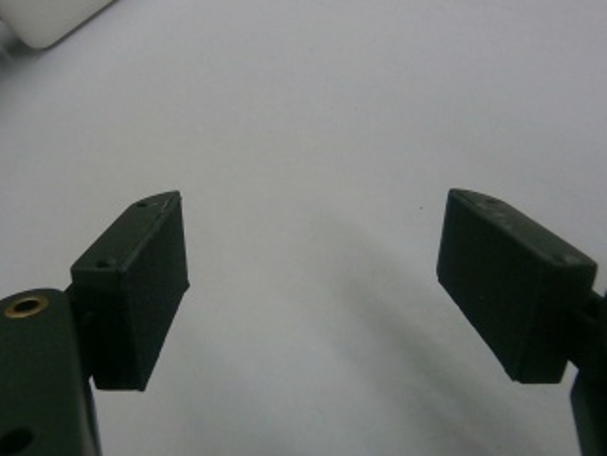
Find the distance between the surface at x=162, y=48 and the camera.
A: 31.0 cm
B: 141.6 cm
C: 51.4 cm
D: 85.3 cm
A
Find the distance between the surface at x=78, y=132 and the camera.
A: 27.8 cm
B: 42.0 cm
A
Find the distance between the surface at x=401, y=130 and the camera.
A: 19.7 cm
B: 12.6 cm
A
